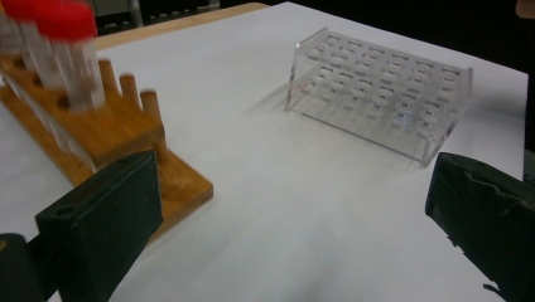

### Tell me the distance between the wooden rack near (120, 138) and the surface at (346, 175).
0.180 m

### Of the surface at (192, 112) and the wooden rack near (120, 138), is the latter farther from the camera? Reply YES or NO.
NO

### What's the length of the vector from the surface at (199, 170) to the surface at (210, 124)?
0.065 m

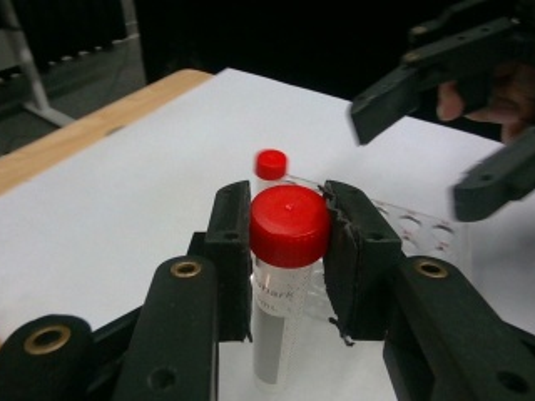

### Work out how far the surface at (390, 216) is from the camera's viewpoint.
0.280 m

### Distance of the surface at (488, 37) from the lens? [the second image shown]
0.178 m

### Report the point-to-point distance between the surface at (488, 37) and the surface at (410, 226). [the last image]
0.139 m

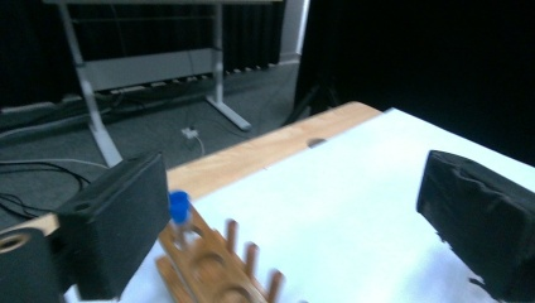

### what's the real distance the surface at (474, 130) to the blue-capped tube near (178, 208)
1.110 m

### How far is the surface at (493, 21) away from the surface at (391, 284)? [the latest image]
0.962 m

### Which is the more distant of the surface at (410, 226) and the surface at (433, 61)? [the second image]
The surface at (410, 226)

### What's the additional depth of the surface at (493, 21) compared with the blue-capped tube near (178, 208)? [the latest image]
0.661 m

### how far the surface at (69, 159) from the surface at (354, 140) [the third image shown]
1.412 m

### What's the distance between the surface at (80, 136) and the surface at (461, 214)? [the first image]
0.147 m

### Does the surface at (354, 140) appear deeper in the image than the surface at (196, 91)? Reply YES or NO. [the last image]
NO

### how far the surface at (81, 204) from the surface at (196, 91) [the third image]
2.143 m

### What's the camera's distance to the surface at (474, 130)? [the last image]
0.956 m

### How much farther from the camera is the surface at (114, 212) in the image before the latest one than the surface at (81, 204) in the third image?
0.300 m

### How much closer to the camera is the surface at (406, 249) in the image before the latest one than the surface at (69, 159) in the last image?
1.081 m

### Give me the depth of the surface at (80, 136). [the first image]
0.123 m

